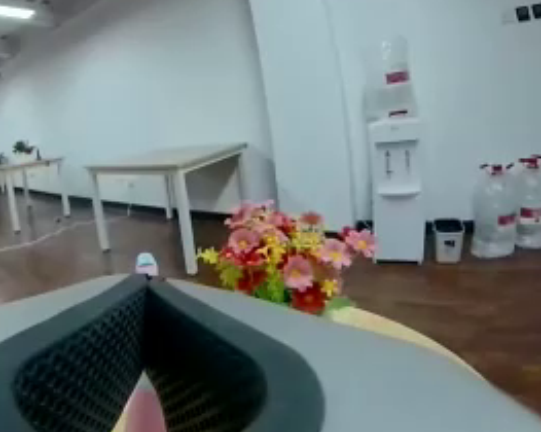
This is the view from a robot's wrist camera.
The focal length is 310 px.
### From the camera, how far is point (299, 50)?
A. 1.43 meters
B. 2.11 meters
B.

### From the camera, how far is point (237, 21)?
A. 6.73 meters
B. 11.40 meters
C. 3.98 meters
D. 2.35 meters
D.

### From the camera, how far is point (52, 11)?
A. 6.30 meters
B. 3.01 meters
B.

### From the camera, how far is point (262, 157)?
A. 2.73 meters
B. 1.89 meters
A.

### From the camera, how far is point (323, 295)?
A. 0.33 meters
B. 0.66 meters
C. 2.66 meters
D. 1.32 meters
A.

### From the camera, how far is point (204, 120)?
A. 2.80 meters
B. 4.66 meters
A.

